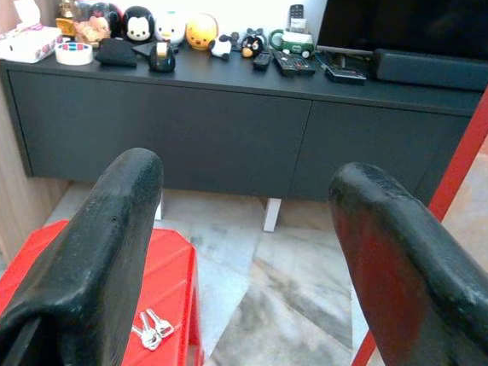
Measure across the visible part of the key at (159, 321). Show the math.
True size: about 4.2 cm
Edges: (150, 309), (169, 335)
Size in pixels = sqrt((169 - 150)^2 + (335 - 309)^2) = 32 px
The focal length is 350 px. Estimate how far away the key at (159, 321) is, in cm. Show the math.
Distance from the camera = focal length * true size / size in pixels = 350 * 4.2 / 32 = 45.9 cm
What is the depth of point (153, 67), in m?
0.885
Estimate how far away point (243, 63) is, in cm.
100.0
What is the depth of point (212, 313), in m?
0.933
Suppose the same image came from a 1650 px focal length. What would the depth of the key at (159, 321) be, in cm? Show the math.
Distance from the camera = focal length * true size / size in pixels = 1650 * 4.2 / 32 = 216.6 cm
